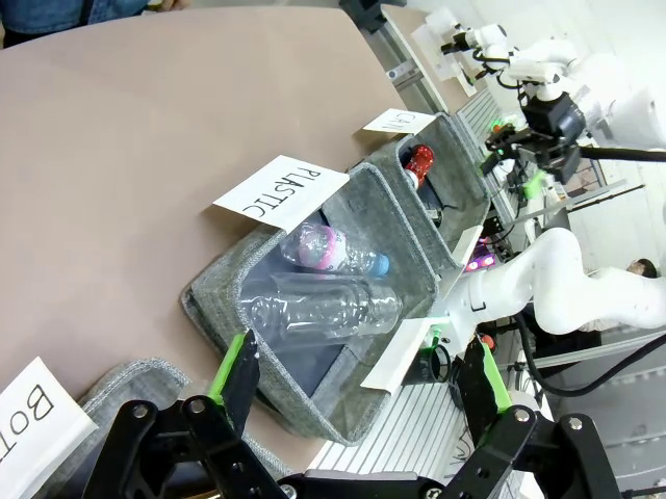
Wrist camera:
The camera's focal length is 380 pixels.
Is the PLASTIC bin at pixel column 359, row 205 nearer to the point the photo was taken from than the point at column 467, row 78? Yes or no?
Yes

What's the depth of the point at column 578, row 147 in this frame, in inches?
17.3 in

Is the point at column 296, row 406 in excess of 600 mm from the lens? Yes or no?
No

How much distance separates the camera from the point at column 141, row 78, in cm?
37.7 cm

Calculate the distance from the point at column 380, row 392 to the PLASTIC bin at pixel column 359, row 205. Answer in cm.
24.8 cm

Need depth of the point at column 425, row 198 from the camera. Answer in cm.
75.5 cm

